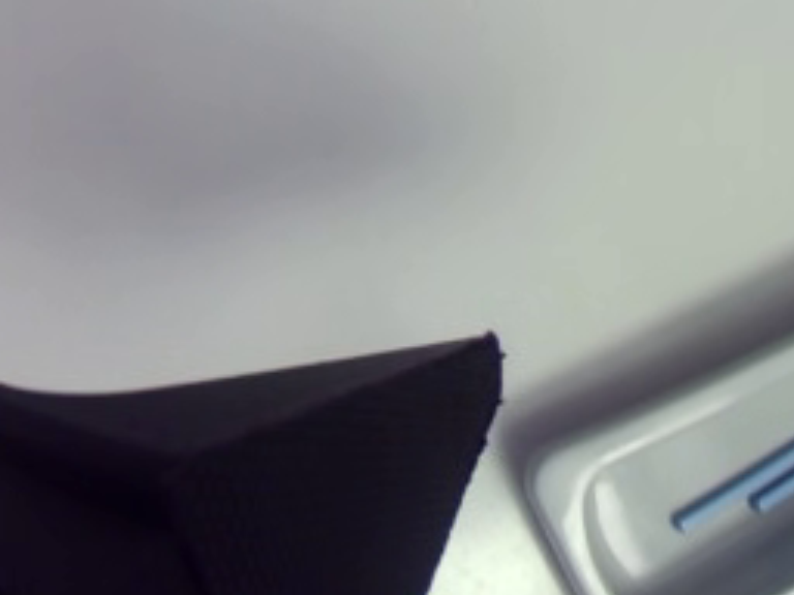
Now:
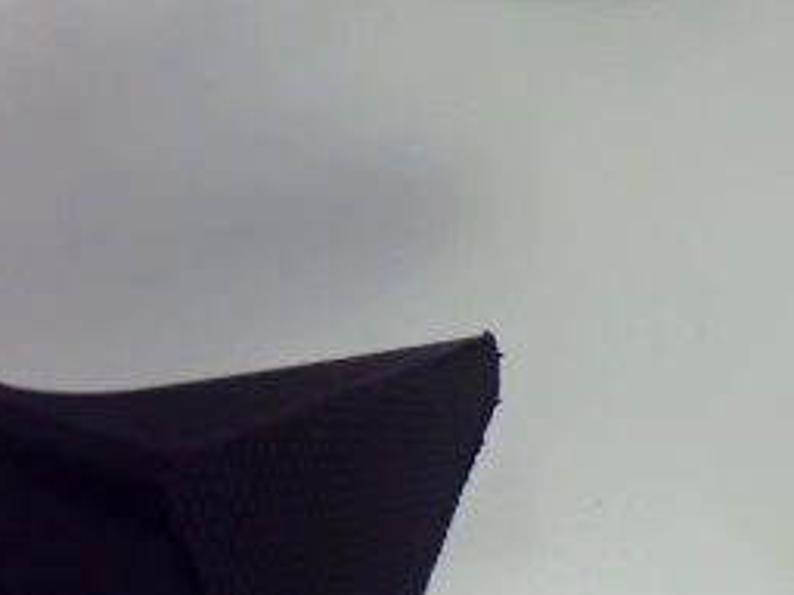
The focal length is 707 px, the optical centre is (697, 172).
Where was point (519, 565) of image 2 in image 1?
[251, 224]
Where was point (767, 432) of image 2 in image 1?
[541, 117]
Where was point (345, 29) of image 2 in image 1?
out of view
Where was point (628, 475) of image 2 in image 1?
[376, 140]
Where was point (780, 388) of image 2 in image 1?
[563, 74]
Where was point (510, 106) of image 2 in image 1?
out of view
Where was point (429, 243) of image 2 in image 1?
out of view
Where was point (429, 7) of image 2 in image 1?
out of view
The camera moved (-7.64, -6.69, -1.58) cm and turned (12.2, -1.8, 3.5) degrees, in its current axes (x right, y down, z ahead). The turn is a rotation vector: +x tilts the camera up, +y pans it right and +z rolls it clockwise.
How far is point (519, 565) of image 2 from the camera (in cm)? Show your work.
In image 1: (251, 224)
Lens distortion: too large to triangulate
Estimated depth ≈ 20.9 cm
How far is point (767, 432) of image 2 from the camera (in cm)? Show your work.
In image 1: (541, 117)
Lens distortion: too large to triangulate
Estimated depth ≈ 26.8 cm
